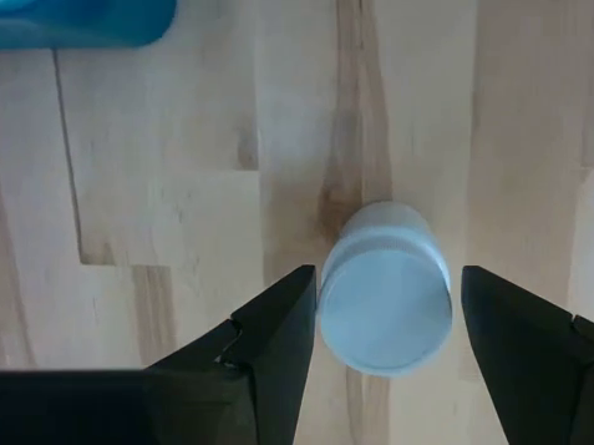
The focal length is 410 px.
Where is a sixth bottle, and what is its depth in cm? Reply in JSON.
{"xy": [384, 287], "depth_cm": 10.2}
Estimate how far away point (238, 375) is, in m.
0.057
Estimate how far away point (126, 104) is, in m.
0.174
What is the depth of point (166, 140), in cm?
17.6
